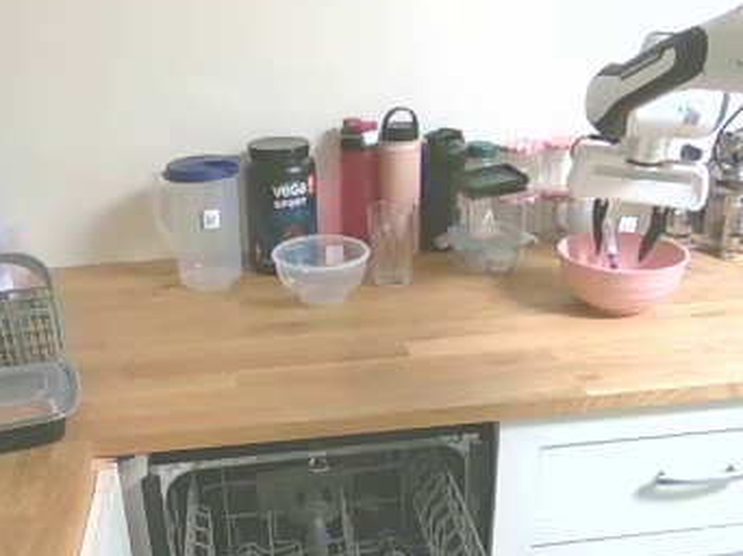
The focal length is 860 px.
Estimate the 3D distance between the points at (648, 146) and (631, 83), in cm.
19.3
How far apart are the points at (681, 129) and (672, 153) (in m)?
0.112
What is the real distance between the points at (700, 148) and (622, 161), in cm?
10.5
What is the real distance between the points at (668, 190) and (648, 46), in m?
0.219
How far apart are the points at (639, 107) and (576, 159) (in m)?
0.219
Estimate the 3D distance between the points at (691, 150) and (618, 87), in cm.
21.6
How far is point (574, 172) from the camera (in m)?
1.305
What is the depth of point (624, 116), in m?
1.109
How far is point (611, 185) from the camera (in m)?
1.299
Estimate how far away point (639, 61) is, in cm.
105.6
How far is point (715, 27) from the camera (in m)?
0.949
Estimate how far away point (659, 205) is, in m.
1.296
